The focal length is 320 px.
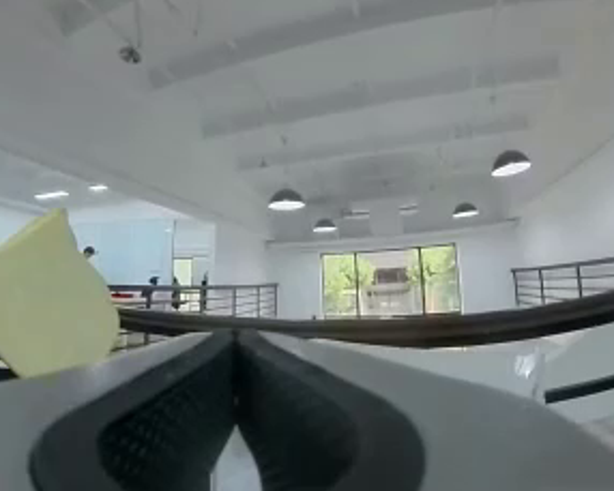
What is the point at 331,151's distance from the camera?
566.3 centimetres

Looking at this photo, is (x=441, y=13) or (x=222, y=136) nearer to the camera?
(x=441, y=13)

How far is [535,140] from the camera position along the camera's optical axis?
5.392m

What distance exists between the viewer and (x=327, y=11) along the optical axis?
9.358 ft

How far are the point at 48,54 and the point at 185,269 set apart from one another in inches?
177.72

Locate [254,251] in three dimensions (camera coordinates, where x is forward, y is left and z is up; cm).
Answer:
(713.8, 114.0, -15.8)

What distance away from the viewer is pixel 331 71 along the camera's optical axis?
152.34 inches

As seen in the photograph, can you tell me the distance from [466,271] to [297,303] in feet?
12.018

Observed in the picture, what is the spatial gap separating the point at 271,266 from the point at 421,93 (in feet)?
15.362

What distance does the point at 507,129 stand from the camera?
196.09 inches

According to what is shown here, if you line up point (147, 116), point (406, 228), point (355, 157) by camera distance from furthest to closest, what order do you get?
point (406, 228), point (355, 157), point (147, 116)

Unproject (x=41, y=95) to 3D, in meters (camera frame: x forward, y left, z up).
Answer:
(2.496, 2.849, 1.535)

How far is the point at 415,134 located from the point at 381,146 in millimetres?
636

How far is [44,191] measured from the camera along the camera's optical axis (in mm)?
5337

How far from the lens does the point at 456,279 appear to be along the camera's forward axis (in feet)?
22.749

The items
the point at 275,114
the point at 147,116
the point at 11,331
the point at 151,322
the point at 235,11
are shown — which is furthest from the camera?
the point at 275,114

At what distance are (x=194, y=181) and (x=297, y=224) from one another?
264.2 centimetres

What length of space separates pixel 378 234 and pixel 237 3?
5.215 m

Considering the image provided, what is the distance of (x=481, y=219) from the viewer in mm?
6855

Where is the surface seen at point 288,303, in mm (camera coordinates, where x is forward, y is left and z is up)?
(7203, 377, -1265)

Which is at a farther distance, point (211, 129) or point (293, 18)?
point (211, 129)

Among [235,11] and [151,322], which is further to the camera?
[235,11]

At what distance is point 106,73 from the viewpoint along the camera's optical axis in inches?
125.51
